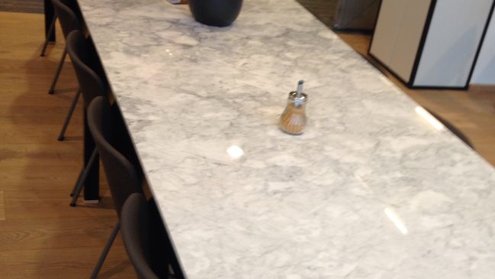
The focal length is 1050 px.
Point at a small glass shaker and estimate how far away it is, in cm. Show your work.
Pixel: (294, 112)
Edges: (290, 133), (300, 81)
Span in pixels = √((300 - 290)² + (133 - 81)²) = 53 px
Real span ≈ 12.9 cm
Distance from the camera = focal length × real span / span in pixels = 1050 × 12.9 / 53 = 255.6 cm
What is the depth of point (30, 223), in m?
3.36
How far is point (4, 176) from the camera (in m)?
3.58
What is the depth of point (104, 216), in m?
3.48
